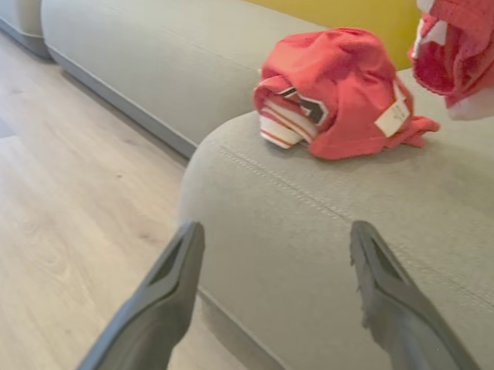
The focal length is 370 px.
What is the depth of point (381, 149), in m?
0.419
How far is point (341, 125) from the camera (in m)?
0.376
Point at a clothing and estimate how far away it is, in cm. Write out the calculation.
Pixel: (331, 97)
Endpoints: (255, 105), (403, 83)
Size in pixels = √((403 − 255)² + (105 − 83)²) = 150 px
True size ≈ 16.4 cm
Distance from the camera = focal length × true size / size in pixels = 370 × 16.4 / 150 = 40.5 cm
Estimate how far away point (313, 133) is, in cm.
40.2
